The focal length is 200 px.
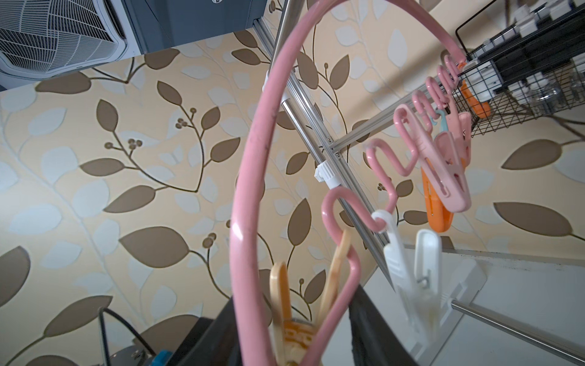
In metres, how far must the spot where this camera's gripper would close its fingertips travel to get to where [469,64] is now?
0.344

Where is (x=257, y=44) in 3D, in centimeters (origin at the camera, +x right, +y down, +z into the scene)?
(-14.7, -46.8, 76.3)

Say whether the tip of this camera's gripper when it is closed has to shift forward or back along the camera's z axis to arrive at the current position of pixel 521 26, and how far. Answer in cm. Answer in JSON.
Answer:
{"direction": "forward", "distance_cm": 12.7}

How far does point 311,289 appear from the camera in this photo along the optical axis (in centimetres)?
68.1

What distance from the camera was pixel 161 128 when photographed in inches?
23.36

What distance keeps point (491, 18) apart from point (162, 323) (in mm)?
914

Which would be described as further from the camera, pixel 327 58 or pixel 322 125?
pixel 322 125

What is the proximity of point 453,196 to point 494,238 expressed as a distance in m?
0.515

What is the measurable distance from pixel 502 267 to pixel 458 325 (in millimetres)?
168

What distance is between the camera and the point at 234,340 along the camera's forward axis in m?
0.067

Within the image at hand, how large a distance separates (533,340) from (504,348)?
0.139ft

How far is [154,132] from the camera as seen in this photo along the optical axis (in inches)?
23.03

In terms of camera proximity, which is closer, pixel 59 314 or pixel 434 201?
pixel 434 201

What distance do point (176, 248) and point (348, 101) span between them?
25.58 inches

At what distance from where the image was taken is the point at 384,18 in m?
0.470

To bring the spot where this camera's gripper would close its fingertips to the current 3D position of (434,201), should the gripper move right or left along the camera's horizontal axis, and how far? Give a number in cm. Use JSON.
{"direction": "right", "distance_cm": 11.1}

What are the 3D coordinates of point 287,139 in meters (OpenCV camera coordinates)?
(-0.036, -0.133, 0.745)

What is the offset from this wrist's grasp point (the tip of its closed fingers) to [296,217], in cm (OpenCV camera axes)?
(-0.2, 7.3, 61.1)

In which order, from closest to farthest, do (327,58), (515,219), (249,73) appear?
(515,219) < (327,58) < (249,73)

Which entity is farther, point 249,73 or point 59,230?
point 249,73

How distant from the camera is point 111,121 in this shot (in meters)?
0.552

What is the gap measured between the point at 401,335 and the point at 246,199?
1.907 ft

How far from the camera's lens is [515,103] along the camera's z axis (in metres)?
0.264

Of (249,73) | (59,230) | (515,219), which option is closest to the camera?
(515,219)

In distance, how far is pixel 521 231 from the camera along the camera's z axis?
17.53 inches

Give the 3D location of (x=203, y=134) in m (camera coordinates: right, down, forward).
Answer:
(-0.289, -0.129, 0.635)

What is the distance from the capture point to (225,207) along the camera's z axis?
624mm
